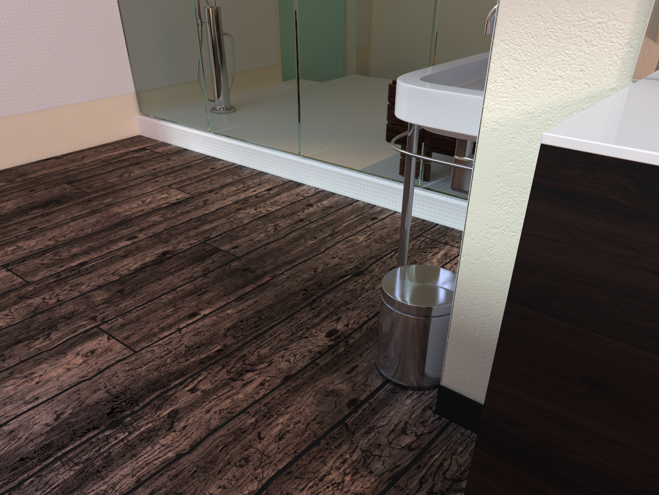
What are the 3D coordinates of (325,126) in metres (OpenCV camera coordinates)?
(-0.02, -0.67, 2.65)

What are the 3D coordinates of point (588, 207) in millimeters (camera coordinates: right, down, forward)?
(267, -65, 589)

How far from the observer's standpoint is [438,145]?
231 cm

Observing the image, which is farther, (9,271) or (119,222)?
(119,222)

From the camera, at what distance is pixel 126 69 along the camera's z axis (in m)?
3.42

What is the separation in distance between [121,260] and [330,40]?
1.26m

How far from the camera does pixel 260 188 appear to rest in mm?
2810

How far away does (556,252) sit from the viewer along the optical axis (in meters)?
0.64

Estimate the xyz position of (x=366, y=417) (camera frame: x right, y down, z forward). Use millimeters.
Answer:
(94, 373, 1449)

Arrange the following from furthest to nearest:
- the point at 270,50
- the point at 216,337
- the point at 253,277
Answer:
the point at 270,50 → the point at 253,277 → the point at 216,337

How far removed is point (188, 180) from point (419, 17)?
54.9 inches

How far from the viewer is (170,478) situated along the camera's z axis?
4.24 feet

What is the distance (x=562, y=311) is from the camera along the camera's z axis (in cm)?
67

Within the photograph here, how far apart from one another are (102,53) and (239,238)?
174 cm

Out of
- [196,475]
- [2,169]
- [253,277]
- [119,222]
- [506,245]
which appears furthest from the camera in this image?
[2,169]

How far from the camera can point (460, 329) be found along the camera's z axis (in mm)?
1282

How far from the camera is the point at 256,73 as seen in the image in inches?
110

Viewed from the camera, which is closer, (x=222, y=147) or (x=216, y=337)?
(x=216, y=337)

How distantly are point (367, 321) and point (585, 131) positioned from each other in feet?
4.16

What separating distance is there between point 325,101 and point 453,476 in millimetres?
1808

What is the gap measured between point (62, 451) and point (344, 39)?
187cm

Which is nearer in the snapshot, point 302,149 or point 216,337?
point 216,337

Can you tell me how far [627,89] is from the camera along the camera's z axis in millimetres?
760
